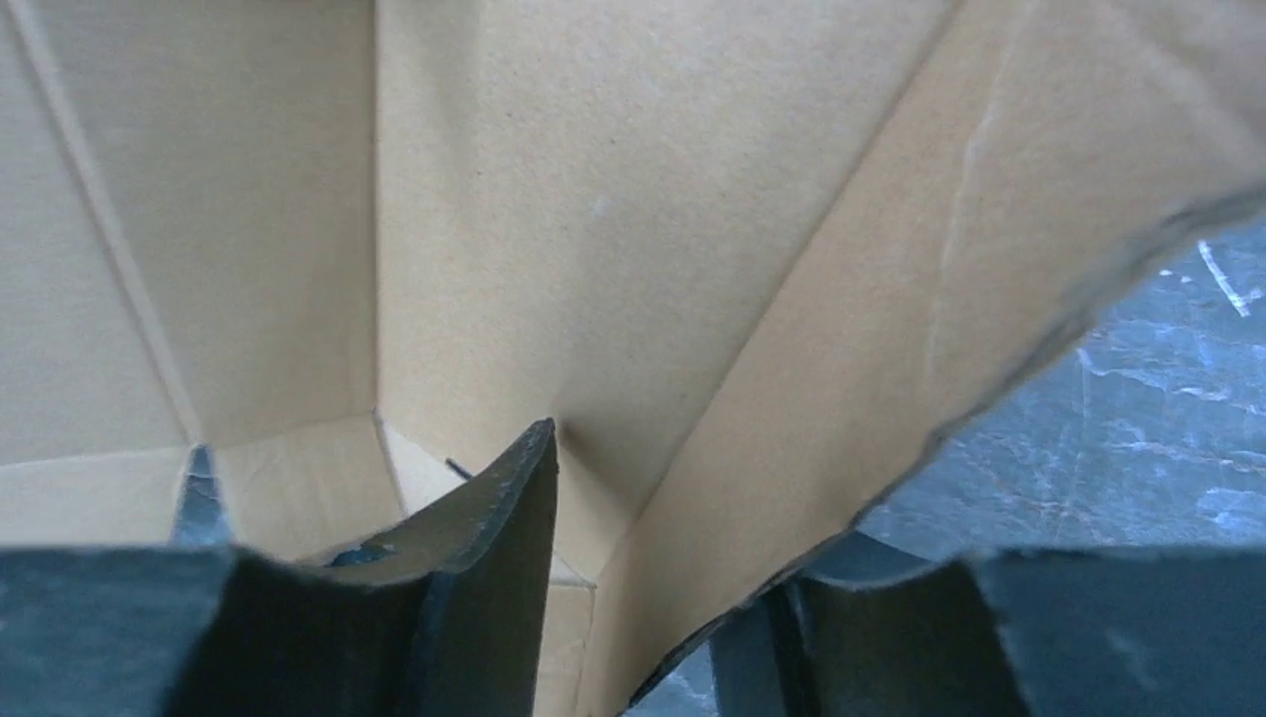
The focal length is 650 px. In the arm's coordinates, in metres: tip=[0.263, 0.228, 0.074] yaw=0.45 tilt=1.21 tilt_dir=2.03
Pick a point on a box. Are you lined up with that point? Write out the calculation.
Box: at (718, 230)
Spot straight below the gripper: (622, 433)
Gap right in the picture ≈ 0.019 m
Gap up in the picture ≈ 0.020 m
Picture right, in the arm's axes = (cos(yaw), sin(yaw)) = (cos(0.45), sin(0.45)) = (0.900, 0.435)
Picture up, in the arm's axes = (-sin(yaw), cos(yaw)) = (-0.435, 0.900)
Move = gap right × picture right + gap up × picture up = 0.019 × (0.900, 0.435) + 0.020 × (-0.435, 0.900) = (0.008, 0.026) m
New position = tip + move = (0.263, 0.228) + (0.008, 0.026) = (0.271, 0.254) m
Length of the move = √(0.008² + 0.026²) = 0.027 m
Lined up (within 0.02 m)? 0.027 ≥ 0.02, so no
